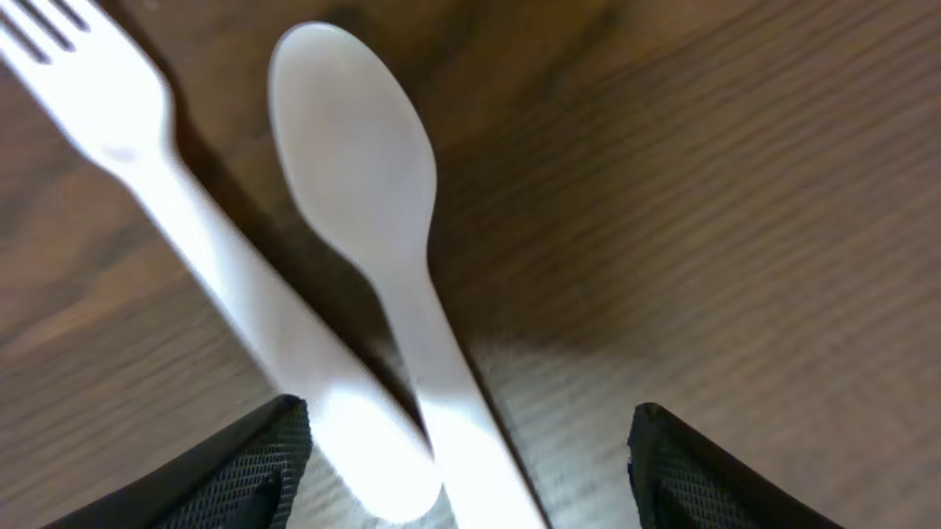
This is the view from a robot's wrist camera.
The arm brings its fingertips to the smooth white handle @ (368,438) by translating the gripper 24 millimetres left, 18 millimetres down and 18 millimetres forward.
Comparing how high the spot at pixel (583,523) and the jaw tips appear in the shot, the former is lower.
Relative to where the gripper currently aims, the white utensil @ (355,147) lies 26 millimetres left and 49 millimetres up.
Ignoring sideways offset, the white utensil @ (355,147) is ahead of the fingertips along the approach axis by 42 millimetres.
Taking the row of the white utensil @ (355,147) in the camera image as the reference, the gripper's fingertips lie below it.
